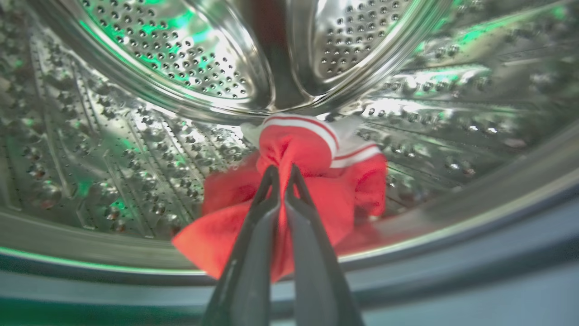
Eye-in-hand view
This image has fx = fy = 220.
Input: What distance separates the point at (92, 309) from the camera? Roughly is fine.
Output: 12 cm.
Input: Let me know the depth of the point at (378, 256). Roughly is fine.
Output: 17 cm.
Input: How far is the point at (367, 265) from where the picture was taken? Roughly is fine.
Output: 17 cm.
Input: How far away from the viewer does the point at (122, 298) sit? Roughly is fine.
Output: 13 cm.
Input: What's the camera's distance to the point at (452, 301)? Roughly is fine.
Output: 13 cm.
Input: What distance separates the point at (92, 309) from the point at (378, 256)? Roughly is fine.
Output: 19 cm.
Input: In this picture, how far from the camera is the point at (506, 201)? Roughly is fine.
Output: 13 cm.
